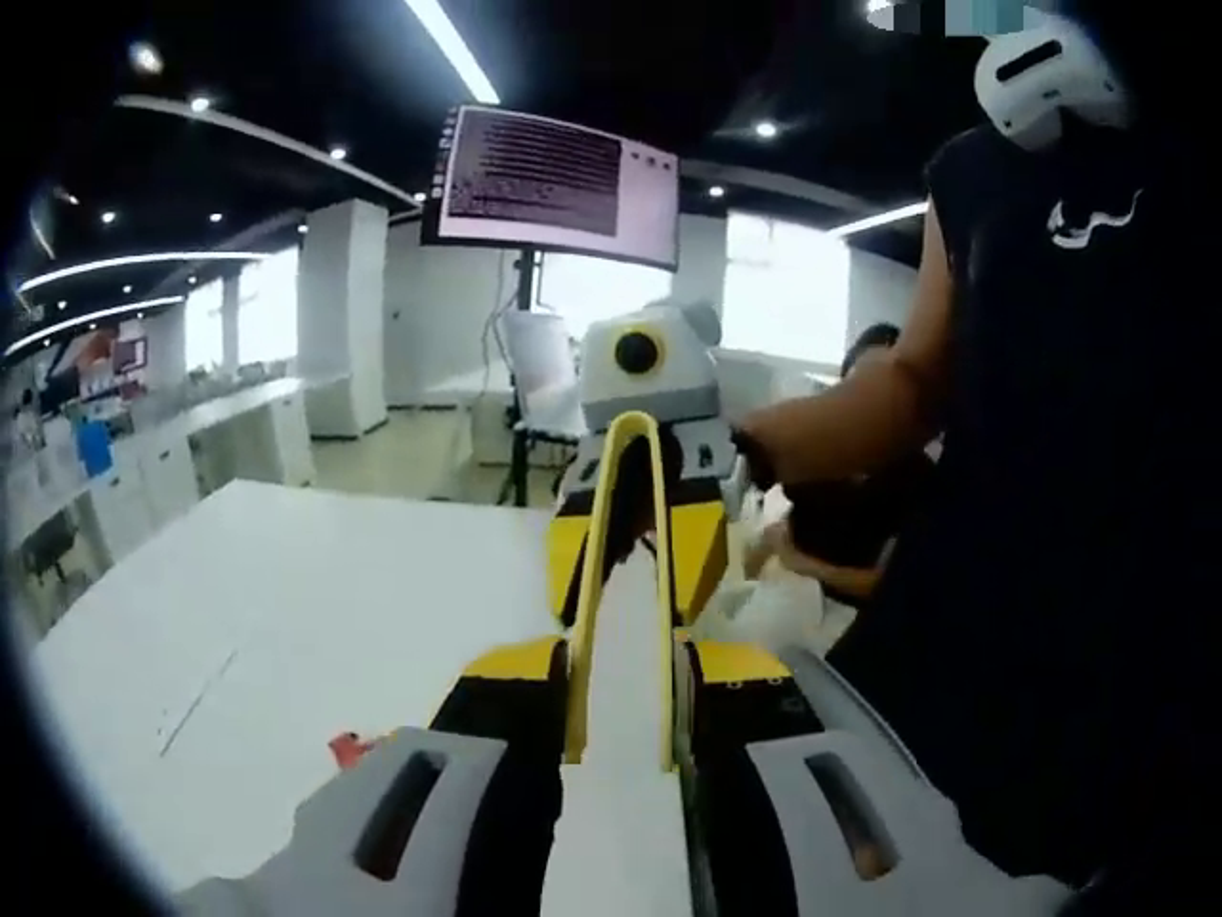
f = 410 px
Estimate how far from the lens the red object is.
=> 24.7 centimetres.
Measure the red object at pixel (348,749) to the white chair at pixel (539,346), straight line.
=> 87.6 centimetres.
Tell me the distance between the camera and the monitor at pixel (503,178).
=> 63.4 centimetres.
